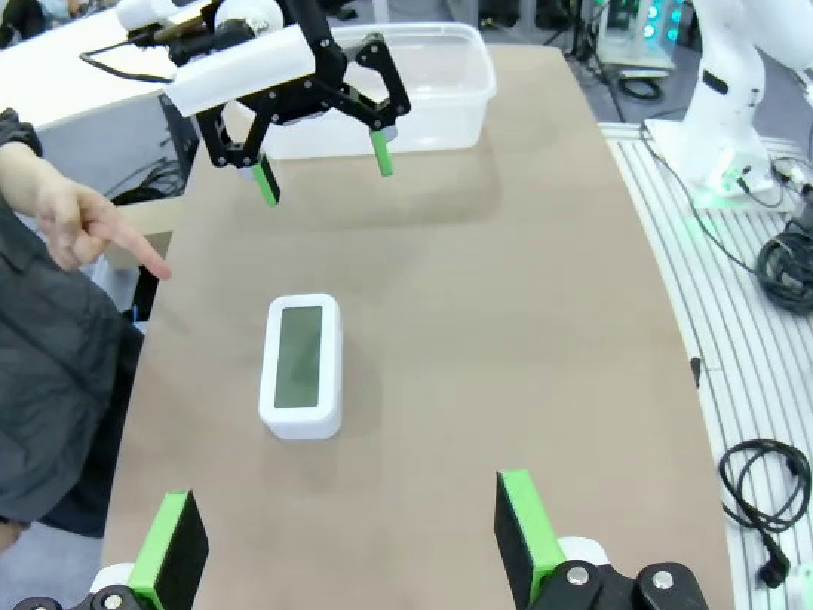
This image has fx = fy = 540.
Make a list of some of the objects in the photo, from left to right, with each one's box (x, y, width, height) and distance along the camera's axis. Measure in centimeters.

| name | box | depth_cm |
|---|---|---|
| white digital clock | [258, 294, 85, 145] | 49.0 |
| clear plastic bin | [263, 22, 234, 137] | 72.4 |
| black power cable | [617, 76, 46, 26] | 208.3 |
| black power cable | [718, 439, 94, 149] | 44.3 |
| black power cable | [755, 220, 58, 95] | 65.1 |

